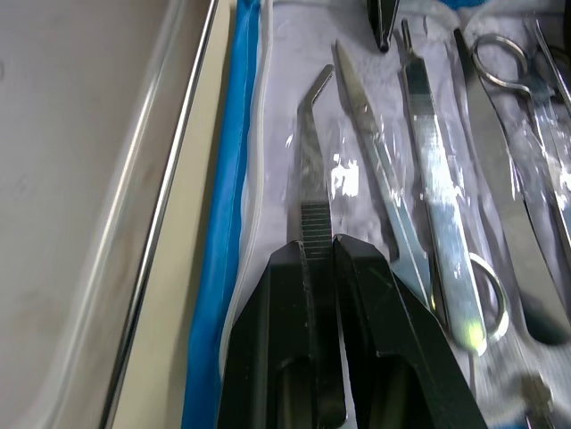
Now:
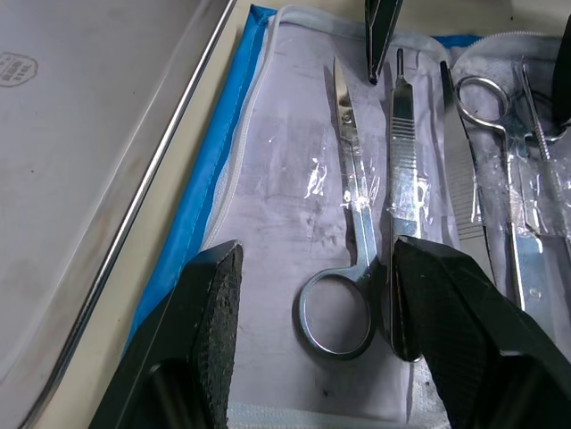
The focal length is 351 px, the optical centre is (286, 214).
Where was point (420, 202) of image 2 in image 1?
[454, 182]
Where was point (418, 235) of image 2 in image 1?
[456, 219]
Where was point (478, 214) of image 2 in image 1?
[518, 188]
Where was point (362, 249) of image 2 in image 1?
[402, 241]
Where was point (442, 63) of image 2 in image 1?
[453, 27]
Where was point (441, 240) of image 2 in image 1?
[483, 219]
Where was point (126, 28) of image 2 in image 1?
[102, 24]
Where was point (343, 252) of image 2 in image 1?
[383, 245]
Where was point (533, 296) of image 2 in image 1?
out of view
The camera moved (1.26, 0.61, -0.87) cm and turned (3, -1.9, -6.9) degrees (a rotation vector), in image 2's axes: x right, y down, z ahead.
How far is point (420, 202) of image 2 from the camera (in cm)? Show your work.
Match in image 1: (454, 182)
Lens distortion: small
With the camera's turn undone = (454, 182) rotated by (-3, 1.9, 6.9) degrees = (470, 221)
Disparity in x = 470 − 420 = 50 px
Pixels from centre = 470 − 286 = 184 px
Depth = (focal length × move right − pixels from centre × move ahead) ÷ disparity = (351 × 1.26 − 184 × (-0.87)) ÷ 50 = (442.26 − (-160.08)) ÷ 50 = 602.34 ÷ 50 = 12.0 cm
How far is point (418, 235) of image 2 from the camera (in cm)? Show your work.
Match in image 1: (456, 219)
Lens distortion: small
With the camera's turn undone = (456, 219) rotated by (-3, 1.9, 6.9) degrees = (468, 259)
Disparity in x = 468 − 418 = 50 px
Pixels from centre = 468 − 286 = 182 px
Depth = (focal length × move right − pixels from centre × move ahead) ÷ disparity = (351 × 1.26 − 182 × (-0.87)) ÷ 50 = (442.26 − (-158.34)) ÷ 50 = 600.6 ÷ 50 = 12.0 cm
